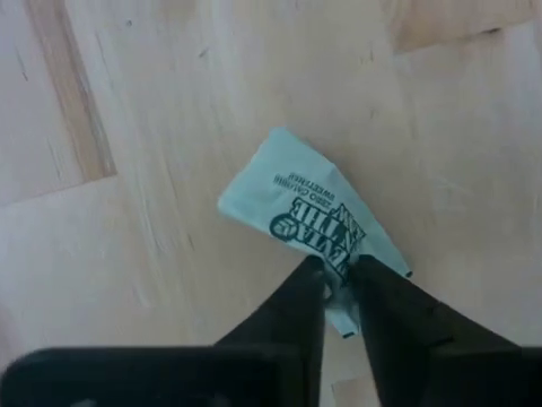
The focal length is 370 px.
Q1. Work out how far the pale green Stevia packet near 305,215 is from point 306,110.
[A] 0.019 m [B] 0.031 m
A1. B

Q2. Report the depth value at the desk near 486,170.
[A] 0.102 m [B] 0.209 m
A2. A

Q3. Quick check: how far is the desk near 486,170 from point 58,330?
[A] 0.136 m [B] 0.083 m
A3. A

Q4. Measure point 513,162 to point 150,62, straight line.
[A] 0.059 m [B] 0.109 m
A4. B

Q5. What depth would a depth sensor at the camera report for the pale green Stevia packet near 305,215?
[A] 0.095 m [B] 0.026 m [C] 0.050 m [D] 0.014 m
A5. A

Q6. Find the real distance, not the image one, between point 352,285 and point 328,24.
[A] 0.074 m [B] 0.041 m
A6. A

Q7. I'm checking: point 150,62 further than 0.2 m from the camera?
[A] Yes [B] No
A7. B

